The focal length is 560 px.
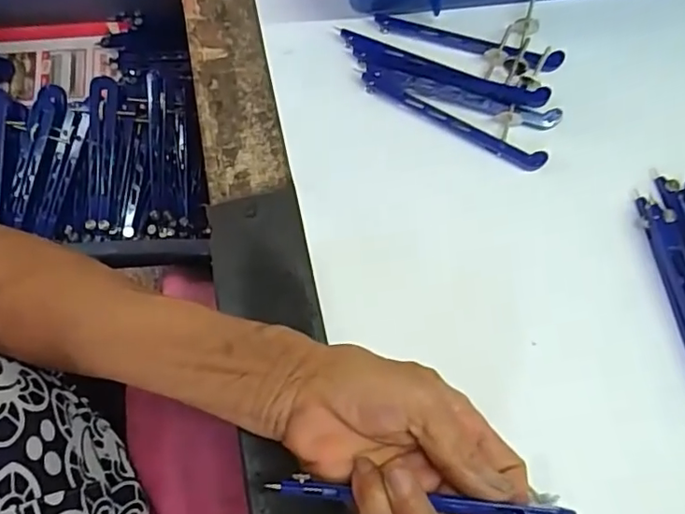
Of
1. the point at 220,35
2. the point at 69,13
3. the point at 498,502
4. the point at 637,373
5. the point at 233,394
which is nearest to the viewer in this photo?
the point at 498,502

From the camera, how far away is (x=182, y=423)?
342mm

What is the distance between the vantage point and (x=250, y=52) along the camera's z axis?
36.0cm

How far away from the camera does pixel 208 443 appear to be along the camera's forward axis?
34.0cm

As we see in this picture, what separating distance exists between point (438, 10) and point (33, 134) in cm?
32.5

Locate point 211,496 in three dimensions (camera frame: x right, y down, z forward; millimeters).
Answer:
(-78, 142, 334)

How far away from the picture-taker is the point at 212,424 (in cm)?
34.2

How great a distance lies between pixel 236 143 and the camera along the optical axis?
339 mm

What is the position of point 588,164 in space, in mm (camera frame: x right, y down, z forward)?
(148, -55, 341)

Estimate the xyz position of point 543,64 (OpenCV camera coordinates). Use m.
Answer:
(0.125, -0.120, 0.353)

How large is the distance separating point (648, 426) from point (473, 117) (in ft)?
0.66

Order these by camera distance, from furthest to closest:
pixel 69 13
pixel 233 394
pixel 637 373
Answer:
pixel 69 13, pixel 637 373, pixel 233 394

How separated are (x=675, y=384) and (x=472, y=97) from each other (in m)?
0.20

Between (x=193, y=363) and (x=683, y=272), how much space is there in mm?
270

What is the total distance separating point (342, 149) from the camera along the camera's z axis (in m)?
0.34

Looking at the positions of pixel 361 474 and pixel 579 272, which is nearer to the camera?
pixel 361 474

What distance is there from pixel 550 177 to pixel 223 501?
0.896 ft

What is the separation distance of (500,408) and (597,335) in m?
0.07

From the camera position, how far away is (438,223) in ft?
1.11

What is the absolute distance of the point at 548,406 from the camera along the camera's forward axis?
316mm

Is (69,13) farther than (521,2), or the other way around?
(69,13)

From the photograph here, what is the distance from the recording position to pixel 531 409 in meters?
0.32

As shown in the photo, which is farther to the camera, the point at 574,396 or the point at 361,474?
the point at 574,396
